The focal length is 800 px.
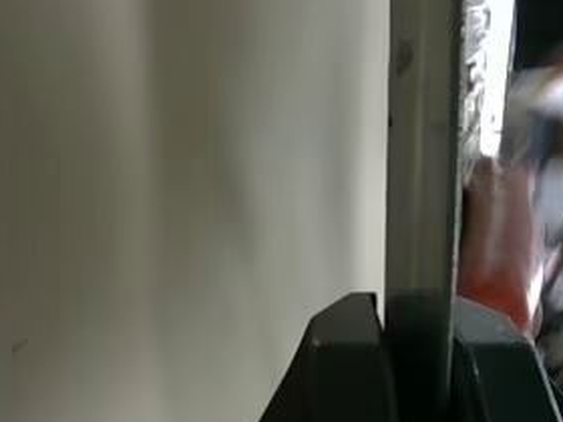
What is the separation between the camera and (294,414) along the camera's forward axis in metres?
0.071

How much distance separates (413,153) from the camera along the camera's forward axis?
70mm

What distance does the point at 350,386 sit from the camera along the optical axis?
6.9 cm

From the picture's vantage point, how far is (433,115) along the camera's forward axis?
0.068 metres

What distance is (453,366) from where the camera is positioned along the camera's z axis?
2.89 inches

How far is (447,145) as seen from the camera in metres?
0.069

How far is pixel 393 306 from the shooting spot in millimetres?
74

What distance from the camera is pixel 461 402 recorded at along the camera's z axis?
7.0 centimetres
